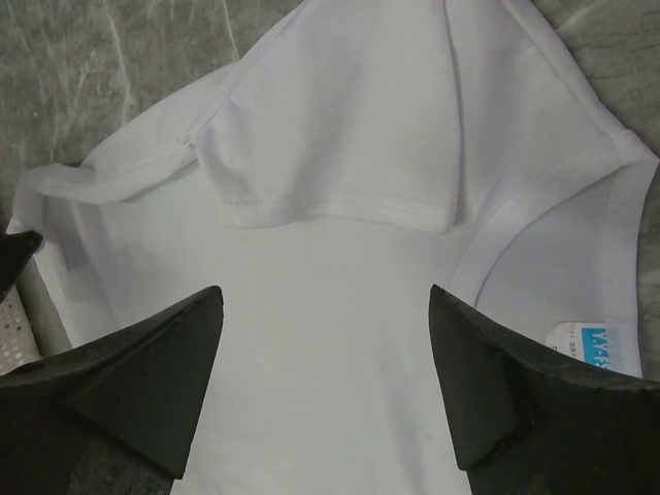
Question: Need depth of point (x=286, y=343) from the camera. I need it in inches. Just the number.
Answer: 11.7

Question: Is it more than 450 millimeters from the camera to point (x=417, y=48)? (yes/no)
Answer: no

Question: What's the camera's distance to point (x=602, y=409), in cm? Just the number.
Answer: 4.9

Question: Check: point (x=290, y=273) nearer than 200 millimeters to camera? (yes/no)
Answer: no

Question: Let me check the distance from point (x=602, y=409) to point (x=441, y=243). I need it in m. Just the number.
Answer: 0.168

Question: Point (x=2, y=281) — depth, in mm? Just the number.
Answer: 372

